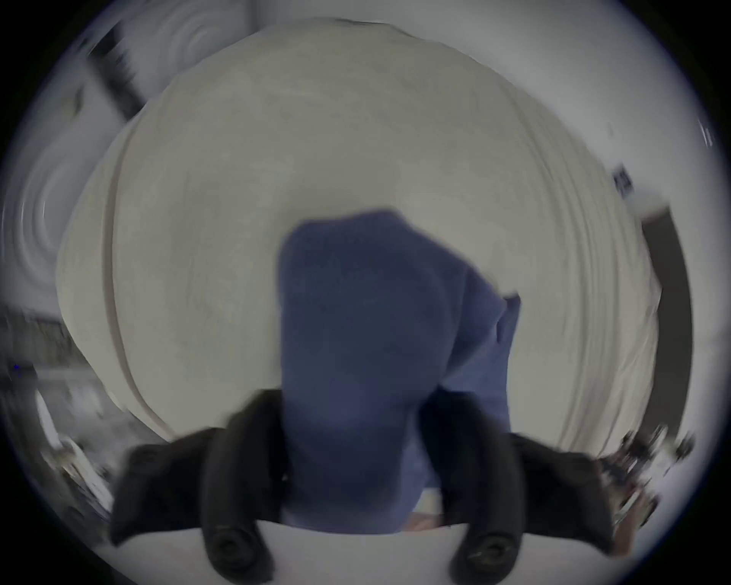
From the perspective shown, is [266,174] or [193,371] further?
[266,174]

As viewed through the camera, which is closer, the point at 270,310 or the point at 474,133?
the point at 270,310

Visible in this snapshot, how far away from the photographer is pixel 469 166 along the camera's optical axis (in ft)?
0.723

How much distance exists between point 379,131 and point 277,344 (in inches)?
9.80

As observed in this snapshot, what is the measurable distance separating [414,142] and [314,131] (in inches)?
4.59

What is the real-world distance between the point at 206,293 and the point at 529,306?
1.113ft

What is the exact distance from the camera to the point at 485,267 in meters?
0.203

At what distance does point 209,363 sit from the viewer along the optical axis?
0.488 feet

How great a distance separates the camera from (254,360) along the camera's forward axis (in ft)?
0.515

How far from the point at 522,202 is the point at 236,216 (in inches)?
13.65

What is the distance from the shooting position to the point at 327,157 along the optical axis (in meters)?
0.191

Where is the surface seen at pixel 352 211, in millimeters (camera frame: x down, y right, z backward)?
(-75, -12, -187)

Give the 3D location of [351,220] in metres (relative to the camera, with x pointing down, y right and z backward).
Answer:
(-0.064, -0.013, -0.182)

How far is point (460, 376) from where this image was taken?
0.182 meters

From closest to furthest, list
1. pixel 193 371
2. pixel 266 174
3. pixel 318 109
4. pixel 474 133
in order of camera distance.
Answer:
pixel 193 371 < pixel 266 174 < pixel 318 109 < pixel 474 133

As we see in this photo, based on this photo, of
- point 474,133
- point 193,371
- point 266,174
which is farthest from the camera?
point 474,133

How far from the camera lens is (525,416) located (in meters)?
0.193

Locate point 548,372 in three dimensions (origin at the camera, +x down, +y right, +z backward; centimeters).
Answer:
(10.5, 24.1, -20.6)

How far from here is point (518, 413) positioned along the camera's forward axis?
0.192 metres

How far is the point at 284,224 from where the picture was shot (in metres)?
0.176

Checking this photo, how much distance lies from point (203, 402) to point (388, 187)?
27.0 centimetres

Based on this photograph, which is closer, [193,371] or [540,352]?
[193,371]

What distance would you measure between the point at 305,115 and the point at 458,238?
22.9cm
